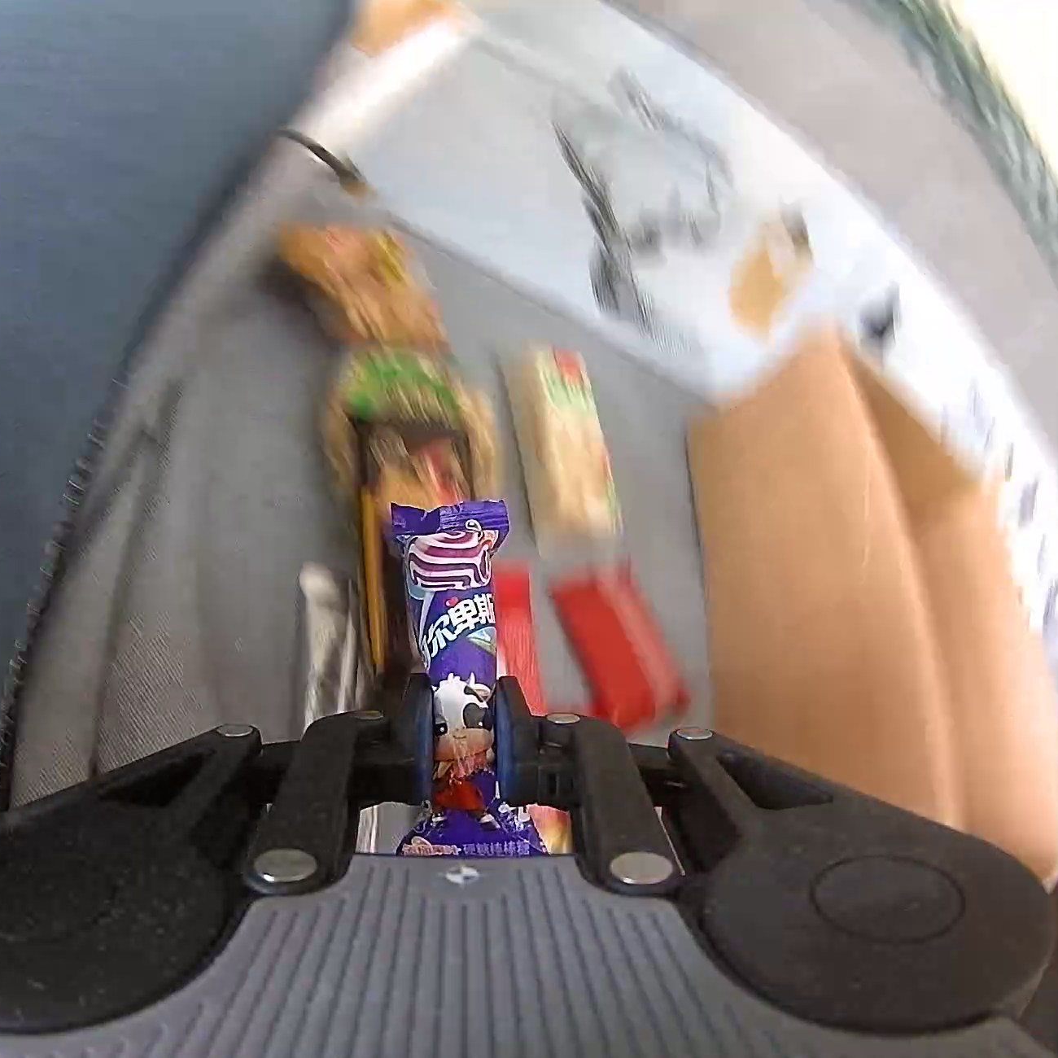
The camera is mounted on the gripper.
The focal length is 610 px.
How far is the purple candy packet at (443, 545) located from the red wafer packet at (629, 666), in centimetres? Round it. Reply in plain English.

The distance separating the purple candy packet at (443, 545) and the red wafer packet at (629, 666) is roughly 16 centimetres.

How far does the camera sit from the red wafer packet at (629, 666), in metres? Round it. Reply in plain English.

From the viewpoint of this photo, the red wafer packet at (629, 666) is 0.27 metres away.

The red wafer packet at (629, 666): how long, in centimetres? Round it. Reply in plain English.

The longest visible dimension of the red wafer packet at (629, 666) is 8 centimetres.

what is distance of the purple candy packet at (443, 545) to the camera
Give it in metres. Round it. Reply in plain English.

The purple candy packet at (443, 545) sits 0.14 metres from the camera.

